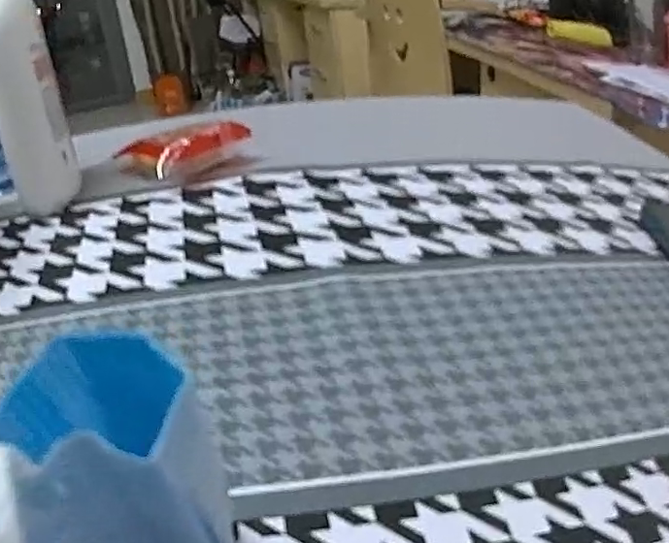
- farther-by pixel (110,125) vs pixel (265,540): 309.5 centimeters.
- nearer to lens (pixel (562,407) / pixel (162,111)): Pixel (562,407).
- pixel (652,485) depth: 16.0 centimeters.
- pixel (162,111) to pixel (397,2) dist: 248.4 centimeters.
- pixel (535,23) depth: 113.2 centimeters.
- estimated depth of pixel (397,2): 107.2 centimeters.
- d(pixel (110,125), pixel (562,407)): 344.8 centimeters.
